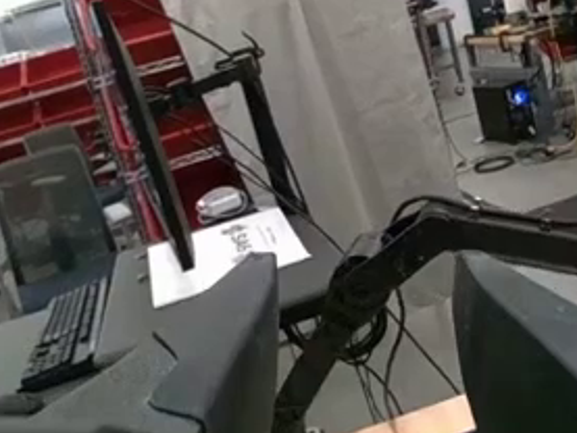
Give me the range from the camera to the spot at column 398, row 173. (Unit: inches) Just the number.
104.2
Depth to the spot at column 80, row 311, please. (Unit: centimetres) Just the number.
143.7
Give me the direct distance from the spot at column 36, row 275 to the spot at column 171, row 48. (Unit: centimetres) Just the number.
160.5
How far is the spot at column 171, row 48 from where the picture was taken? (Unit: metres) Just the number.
2.373
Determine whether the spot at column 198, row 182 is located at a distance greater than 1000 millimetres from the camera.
yes
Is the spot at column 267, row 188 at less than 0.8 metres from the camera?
no
